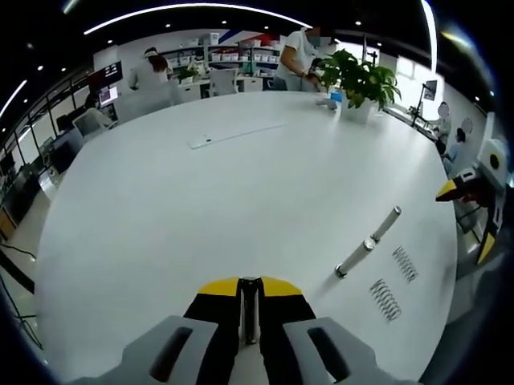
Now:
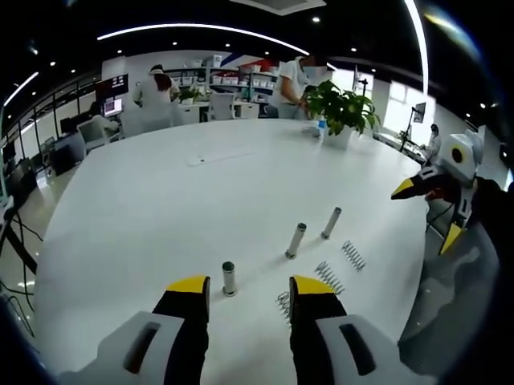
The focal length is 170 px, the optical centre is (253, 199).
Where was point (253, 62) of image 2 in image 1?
[252, 37]
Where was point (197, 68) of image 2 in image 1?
[194, 47]
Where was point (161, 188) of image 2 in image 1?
[159, 182]
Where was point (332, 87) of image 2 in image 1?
[349, 56]
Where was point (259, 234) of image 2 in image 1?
[297, 244]
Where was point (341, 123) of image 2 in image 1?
[362, 96]
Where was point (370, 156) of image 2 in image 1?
[390, 132]
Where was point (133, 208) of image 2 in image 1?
[125, 214]
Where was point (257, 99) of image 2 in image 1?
[259, 73]
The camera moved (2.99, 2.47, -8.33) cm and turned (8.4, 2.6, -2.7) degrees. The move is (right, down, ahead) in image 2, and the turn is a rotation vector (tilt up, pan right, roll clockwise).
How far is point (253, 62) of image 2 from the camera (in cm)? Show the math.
Same point in image 1: (252, 37)
Lens distortion: too large to triangulate
Estimated depth ≈ 427.5 cm
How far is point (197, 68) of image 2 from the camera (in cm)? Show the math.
Same point in image 1: (194, 47)
Lens distortion: too large to triangulate
Estimated depth ≈ 374.8 cm
